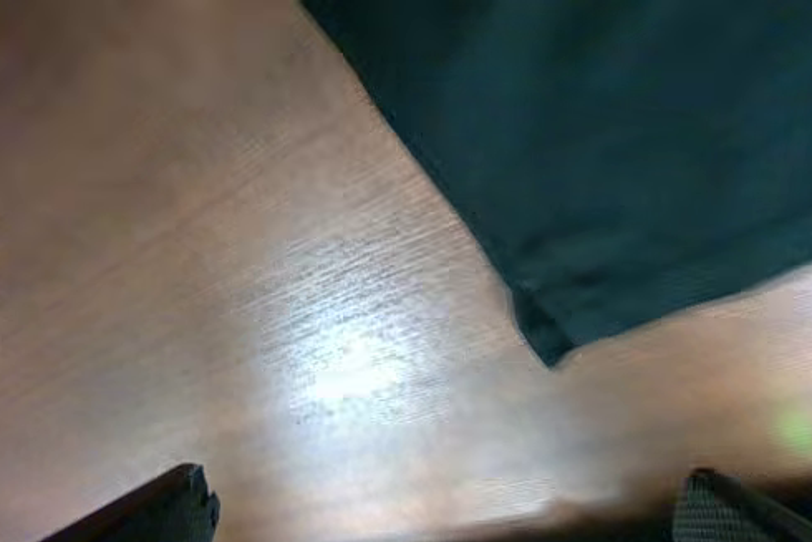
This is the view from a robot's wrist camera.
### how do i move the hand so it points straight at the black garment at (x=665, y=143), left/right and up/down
In the wrist camera view, aligning the jaws with the black garment takes a move of 6.3 cm to the right and 4.7 cm up.

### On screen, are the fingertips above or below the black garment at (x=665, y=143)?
The fingertips appear below the black garment at (x=665, y=143) in the picture.

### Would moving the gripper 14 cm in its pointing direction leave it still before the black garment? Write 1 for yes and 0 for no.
0

